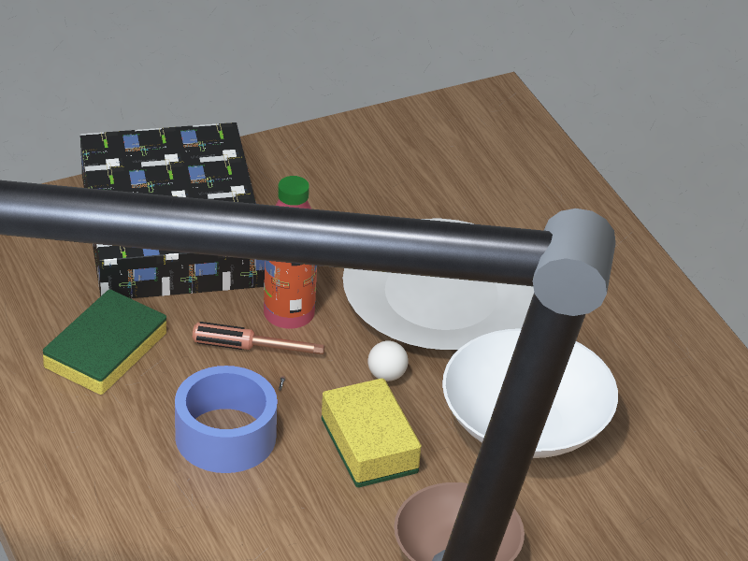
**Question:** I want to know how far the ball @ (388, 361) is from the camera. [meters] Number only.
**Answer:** 2.17

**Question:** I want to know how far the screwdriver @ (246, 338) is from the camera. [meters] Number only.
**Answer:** 2.21

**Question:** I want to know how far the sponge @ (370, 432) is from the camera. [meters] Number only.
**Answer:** 2.09

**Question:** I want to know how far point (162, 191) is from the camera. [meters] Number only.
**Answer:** 2.32

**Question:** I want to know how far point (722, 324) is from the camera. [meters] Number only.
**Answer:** 2.29

